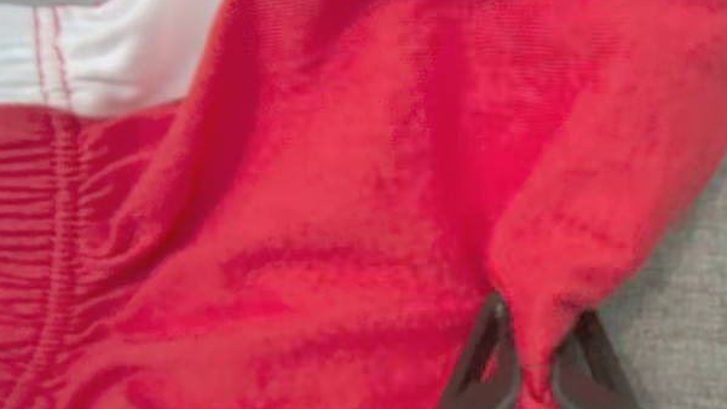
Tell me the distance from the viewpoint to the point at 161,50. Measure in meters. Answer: 0.152 m
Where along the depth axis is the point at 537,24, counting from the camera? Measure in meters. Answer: 0.108 m
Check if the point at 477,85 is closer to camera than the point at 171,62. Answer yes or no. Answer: yes
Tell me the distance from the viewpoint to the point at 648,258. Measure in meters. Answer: 0.089 m
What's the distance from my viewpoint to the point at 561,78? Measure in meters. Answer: 0.104 m
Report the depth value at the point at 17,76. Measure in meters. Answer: 0.154 m
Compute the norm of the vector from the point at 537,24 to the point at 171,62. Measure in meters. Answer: 0.086 m
